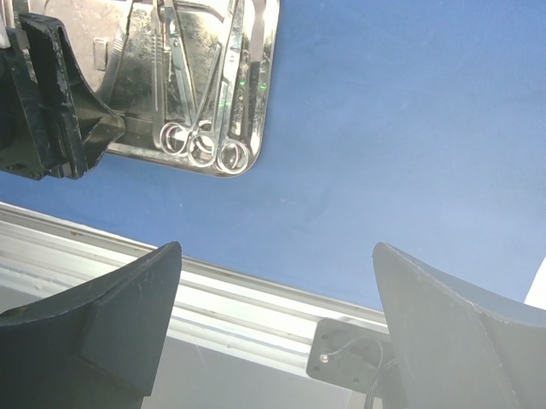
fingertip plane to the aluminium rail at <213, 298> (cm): 7.0
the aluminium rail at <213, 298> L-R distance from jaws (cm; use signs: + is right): -6.8
